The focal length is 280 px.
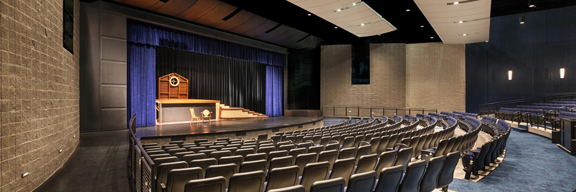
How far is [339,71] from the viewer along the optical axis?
65.4 ft

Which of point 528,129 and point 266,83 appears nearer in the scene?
point 528,129

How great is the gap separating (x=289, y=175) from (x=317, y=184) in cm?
77

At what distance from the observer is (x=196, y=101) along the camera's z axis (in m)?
14.1

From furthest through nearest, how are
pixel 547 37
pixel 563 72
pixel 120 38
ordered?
pixel 547 37 → pixel 563 72 → pixel 120 38

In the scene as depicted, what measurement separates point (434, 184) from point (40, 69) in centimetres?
596

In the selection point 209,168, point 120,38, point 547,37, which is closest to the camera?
point 209,168

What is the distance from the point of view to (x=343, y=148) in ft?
19.9

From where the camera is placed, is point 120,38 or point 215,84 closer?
point 120,38

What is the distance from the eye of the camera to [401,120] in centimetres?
1284

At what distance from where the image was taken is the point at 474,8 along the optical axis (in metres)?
10.3

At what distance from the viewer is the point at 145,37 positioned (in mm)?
11883

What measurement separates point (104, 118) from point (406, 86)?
1735 cm

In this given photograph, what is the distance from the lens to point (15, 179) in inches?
143

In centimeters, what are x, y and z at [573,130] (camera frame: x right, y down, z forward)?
(698, 83, 687)

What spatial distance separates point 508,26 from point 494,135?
15.7 metres

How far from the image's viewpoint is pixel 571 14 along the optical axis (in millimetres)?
16641

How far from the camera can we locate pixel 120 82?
1068 centimetres

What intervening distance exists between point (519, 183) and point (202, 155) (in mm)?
4969

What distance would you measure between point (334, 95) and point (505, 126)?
40.5ft

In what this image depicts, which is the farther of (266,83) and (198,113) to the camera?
(266,83)

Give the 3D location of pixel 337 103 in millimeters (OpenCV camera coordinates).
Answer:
(3508, 534, 19953)

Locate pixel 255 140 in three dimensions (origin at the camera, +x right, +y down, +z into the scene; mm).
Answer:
(-770, 1050, 6664)
